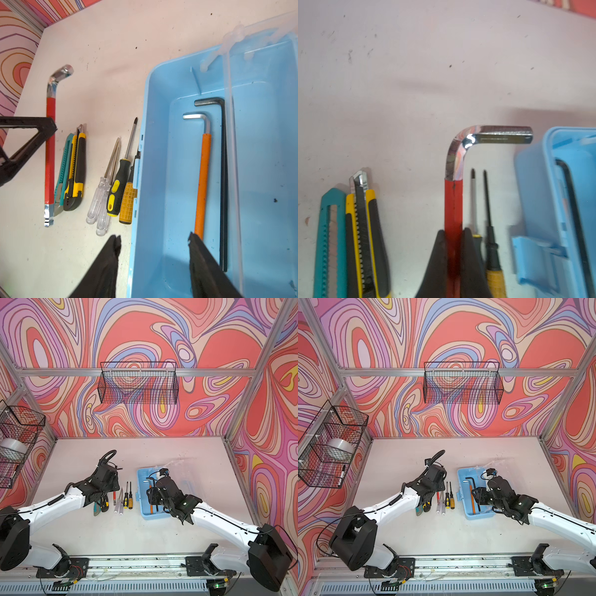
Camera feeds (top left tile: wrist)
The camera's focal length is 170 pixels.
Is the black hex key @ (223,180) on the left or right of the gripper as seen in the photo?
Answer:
right
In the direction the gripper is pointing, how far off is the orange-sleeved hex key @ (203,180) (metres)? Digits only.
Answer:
0.109
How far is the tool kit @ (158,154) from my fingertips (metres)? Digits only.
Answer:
0.139
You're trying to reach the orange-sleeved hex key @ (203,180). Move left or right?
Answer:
right
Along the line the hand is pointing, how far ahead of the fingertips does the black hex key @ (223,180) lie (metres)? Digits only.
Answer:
0.105
